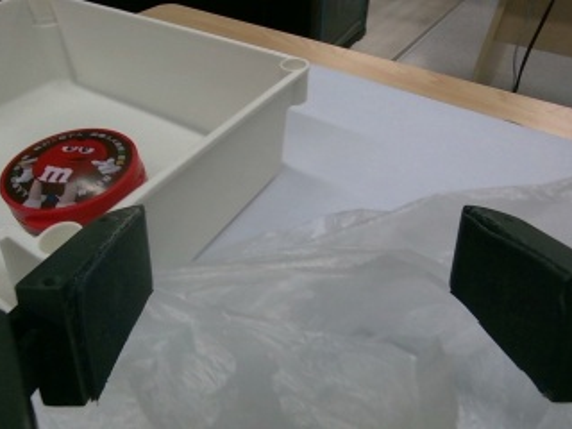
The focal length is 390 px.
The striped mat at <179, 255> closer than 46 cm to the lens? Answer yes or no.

I don't see a striped mat.

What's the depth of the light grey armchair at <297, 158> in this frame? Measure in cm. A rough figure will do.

I can't tell, because I don't see any light grey armchair.

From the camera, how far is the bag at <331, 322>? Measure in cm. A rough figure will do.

around 21 cm

